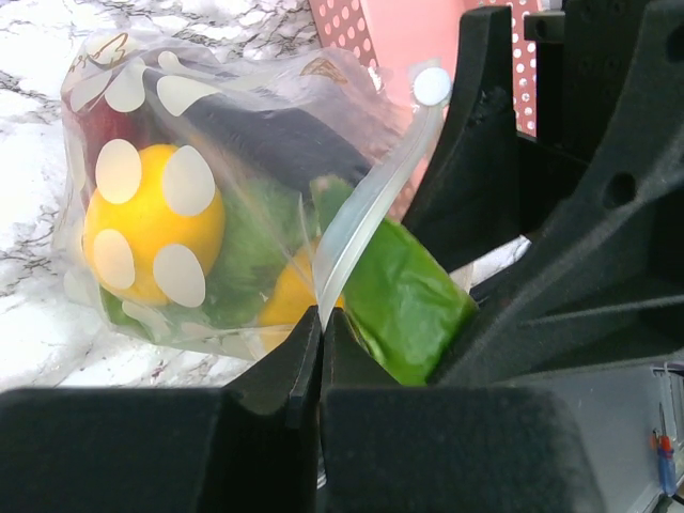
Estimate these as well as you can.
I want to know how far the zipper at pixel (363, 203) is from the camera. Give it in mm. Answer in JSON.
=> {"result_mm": 132}
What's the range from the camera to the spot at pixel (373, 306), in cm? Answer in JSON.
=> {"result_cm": 13.5}
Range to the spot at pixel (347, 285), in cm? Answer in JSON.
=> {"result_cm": 13.9}
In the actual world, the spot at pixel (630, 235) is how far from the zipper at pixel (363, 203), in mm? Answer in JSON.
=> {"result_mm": 77}
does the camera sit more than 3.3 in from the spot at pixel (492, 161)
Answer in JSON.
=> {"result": true}
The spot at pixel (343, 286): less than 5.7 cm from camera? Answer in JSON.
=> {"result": false}
